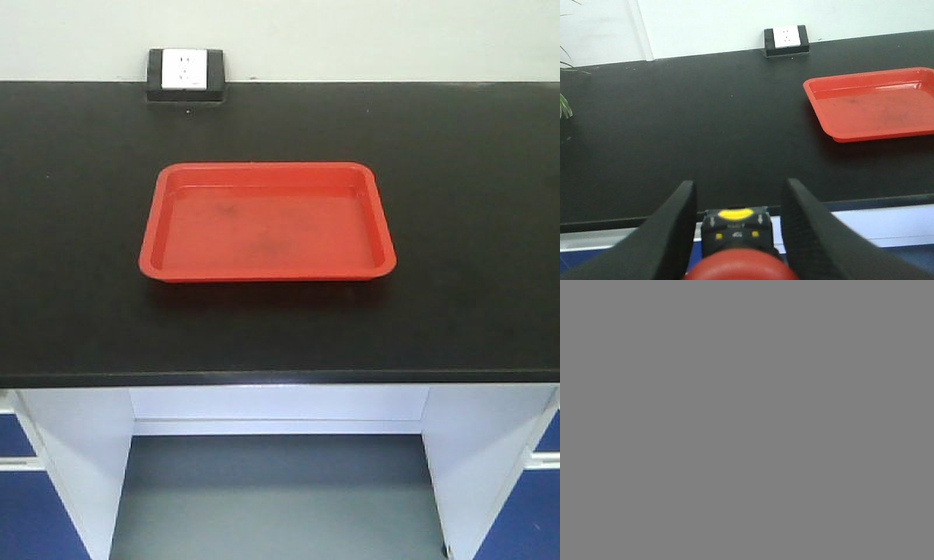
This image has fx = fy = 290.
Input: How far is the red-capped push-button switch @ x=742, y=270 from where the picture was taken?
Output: roughly 9.8 cm
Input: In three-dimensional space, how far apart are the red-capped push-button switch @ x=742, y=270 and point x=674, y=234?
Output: roughly 3.1 cm
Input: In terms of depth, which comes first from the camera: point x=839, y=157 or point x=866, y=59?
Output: point x=839, y=157
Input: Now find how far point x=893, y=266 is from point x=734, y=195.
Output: roughly 44.0 cm
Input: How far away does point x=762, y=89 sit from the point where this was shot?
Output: roughly 80.5 cm
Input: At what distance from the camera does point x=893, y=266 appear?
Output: roughly 6.3 cm
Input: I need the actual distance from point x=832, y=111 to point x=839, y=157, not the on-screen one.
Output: roughly 15.8 cm
